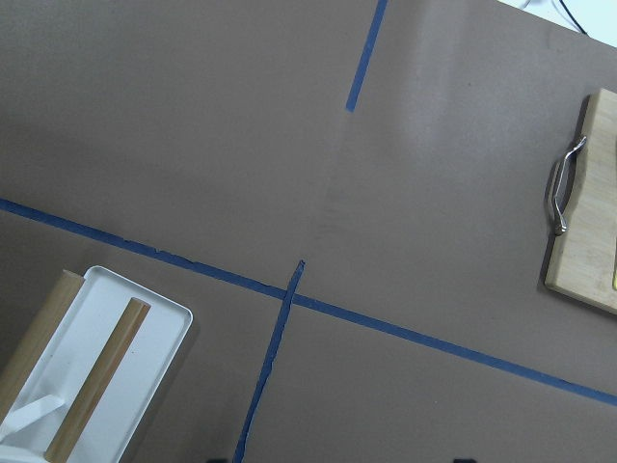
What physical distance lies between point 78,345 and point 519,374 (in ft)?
1.407

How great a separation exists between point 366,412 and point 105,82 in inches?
16.33

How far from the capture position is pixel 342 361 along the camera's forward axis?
1.431 ft

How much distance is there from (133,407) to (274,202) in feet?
0.756

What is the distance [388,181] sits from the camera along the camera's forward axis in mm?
471

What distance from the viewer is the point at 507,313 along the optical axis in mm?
466

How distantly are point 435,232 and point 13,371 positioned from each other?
0.380 meters

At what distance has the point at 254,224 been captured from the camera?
446 mm

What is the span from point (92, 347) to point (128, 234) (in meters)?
0.108

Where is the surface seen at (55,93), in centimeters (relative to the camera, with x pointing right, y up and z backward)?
(-24.9, 13.9, -44.0)

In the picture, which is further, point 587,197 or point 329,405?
point 587,197

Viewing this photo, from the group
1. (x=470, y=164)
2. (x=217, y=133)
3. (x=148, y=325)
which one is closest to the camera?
(x=148, y=325)

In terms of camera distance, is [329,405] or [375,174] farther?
[375,174]

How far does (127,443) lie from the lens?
399 mm

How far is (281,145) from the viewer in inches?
18.20

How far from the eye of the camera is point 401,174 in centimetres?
47.5

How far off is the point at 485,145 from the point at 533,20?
17.3 centimetres

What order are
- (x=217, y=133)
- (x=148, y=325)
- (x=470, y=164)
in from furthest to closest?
(x=470, y=164) > (x=217, y=133) > (x=148, y=325)

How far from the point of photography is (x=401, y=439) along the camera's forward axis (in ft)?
1.417

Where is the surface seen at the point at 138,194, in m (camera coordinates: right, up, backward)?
(-0.166, 0.039, -0.435)

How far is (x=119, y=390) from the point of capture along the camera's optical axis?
405 millimetres

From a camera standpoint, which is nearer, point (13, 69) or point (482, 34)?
point (13, 69)

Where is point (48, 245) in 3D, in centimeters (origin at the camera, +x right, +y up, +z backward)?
(-24.3, -1.1, -41.7)
